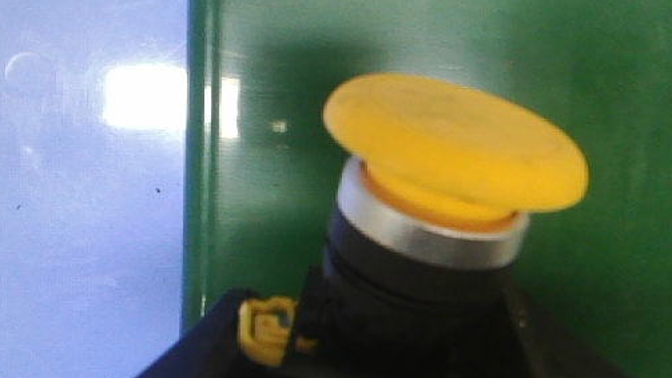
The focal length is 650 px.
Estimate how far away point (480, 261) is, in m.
0.10
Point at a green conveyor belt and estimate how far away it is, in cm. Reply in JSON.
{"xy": [667, 158], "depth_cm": 18.1}
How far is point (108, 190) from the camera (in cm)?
23.6
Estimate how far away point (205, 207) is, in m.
0.17
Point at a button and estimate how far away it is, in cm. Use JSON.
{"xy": [460, 151], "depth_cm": 10.3}
